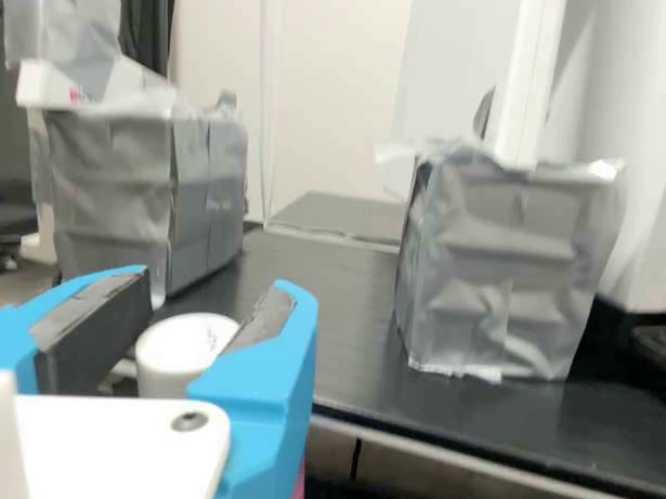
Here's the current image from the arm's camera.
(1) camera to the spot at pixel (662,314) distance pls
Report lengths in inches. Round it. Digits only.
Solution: 10
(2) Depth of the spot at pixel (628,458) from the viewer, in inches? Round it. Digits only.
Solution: 8
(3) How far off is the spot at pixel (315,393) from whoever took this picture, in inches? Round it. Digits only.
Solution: 9
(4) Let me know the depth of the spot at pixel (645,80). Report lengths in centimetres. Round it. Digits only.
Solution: 24
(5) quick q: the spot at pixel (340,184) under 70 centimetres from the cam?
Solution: no
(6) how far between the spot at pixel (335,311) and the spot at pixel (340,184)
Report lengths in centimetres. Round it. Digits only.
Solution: 85
